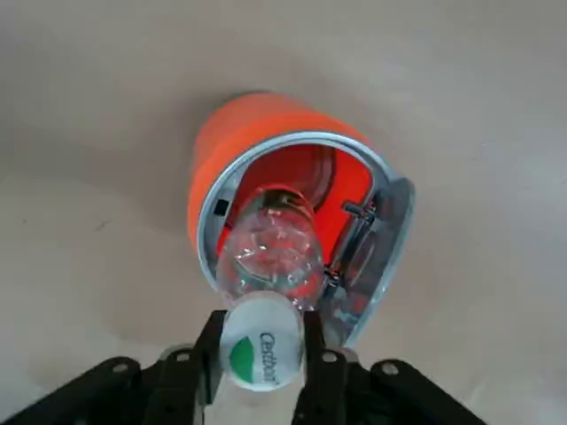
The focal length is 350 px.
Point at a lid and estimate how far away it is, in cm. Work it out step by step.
Location: (262, 331)
Edge pixels: (261, 291), (261, 390)
Span in pixels = 390 - 291 = 99 px
True span ~ 3.7 cm
Depth = focal length * true span / span in pixels = 350 * 3.7 / 99 = 13.1 cm
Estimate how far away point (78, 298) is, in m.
0.47
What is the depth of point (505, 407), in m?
0.79
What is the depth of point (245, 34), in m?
0.38
